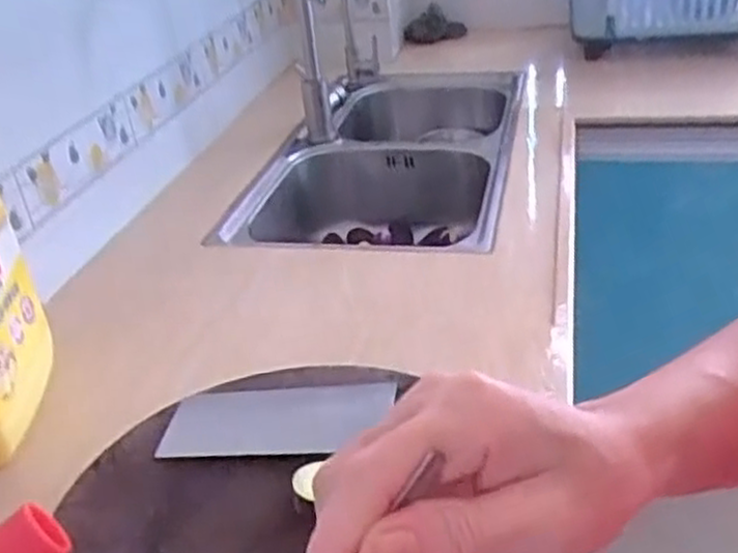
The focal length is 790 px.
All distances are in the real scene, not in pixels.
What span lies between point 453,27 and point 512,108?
0.42m

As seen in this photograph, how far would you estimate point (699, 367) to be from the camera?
0.33 meters

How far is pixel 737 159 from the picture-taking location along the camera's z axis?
119.3 centimetres

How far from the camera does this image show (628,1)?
4.499 ft

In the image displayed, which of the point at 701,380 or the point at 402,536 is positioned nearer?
the point at 402,536

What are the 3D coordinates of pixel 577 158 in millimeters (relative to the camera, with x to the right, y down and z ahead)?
(322, -182, 1209)

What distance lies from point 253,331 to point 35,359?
0.20 metres

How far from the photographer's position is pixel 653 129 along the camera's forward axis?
4.139ft

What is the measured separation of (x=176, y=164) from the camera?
4.322ft

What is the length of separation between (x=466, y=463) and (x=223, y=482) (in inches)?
15.38

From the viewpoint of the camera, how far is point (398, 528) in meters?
0.22

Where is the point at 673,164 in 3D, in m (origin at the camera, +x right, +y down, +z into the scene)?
(0.468, -0.173, 1.200)

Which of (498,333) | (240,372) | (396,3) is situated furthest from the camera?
(396,3)

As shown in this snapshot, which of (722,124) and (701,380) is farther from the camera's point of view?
(722,124)

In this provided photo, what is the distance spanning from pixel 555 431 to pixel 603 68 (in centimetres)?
127.5

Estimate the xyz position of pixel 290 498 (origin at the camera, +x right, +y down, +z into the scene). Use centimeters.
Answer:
(-5.5, 15.6, 55.9)

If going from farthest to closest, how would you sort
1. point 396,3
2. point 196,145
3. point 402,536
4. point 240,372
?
point 396,3 → point 196,145 → point 240,372 → point 402,536

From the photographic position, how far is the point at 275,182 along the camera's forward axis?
1182 millimetres

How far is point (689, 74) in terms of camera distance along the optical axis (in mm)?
1356

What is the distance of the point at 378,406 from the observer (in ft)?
2.08

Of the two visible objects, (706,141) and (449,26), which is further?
(449,26)

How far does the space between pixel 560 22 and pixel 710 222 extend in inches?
31.36

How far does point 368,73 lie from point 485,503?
1.32 metres
